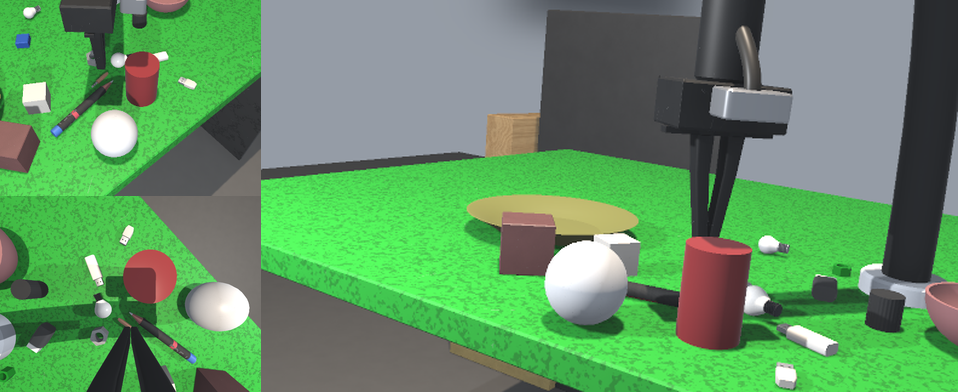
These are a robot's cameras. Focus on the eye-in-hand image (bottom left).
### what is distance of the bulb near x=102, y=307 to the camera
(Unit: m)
I'd say 0.150 m.

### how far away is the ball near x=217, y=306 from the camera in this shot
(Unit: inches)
It's about 4.4 in away.

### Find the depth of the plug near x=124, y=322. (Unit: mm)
Its depth is about 170 mm.

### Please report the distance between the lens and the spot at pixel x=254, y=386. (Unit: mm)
It's 180 mm away.

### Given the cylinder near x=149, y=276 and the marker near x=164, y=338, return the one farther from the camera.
Farther: the marker

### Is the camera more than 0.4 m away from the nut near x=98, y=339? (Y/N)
N

